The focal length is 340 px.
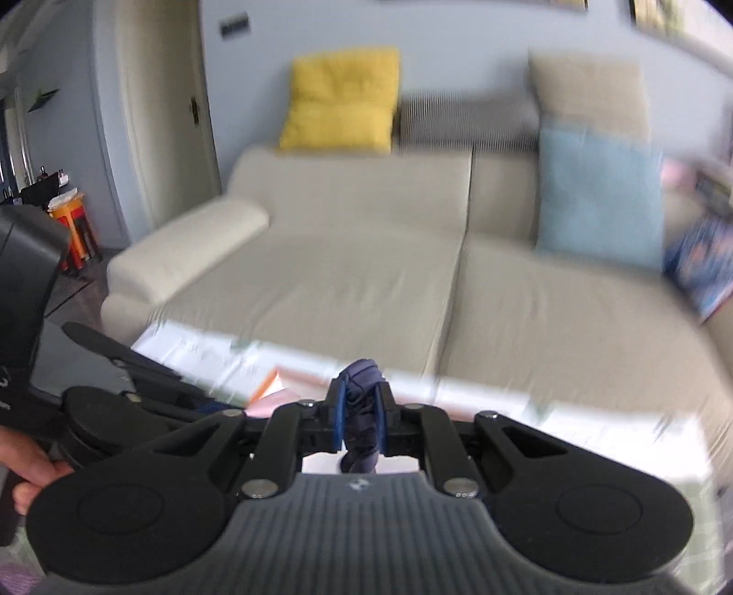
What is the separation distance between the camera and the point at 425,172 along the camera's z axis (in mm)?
1040

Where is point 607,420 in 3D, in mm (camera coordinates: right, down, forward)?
(405, 184, 436)

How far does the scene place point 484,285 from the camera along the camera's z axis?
762 millimetres

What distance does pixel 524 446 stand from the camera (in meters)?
0.074

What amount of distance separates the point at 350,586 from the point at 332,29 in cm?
149.3

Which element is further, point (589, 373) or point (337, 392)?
point (589, 373)

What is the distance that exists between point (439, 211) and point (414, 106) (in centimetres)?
39.3

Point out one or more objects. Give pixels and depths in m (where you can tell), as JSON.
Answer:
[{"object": "bunched navy garment", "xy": [361, 389], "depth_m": 0.126}, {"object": "pink cloth", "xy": [270, 404]}]

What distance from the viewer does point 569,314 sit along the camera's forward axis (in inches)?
25.30

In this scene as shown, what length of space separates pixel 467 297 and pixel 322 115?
839 mm

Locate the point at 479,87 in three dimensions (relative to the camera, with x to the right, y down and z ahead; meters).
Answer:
(0.416, -0.782, 0.977)

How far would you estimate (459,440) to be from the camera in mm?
74

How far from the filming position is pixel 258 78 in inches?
47.52

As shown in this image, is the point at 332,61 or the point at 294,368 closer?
the point at 294,368

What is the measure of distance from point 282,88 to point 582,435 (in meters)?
1.527

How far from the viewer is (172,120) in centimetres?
212.5

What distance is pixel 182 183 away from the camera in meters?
2.421

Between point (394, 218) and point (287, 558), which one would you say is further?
point (394, 218)
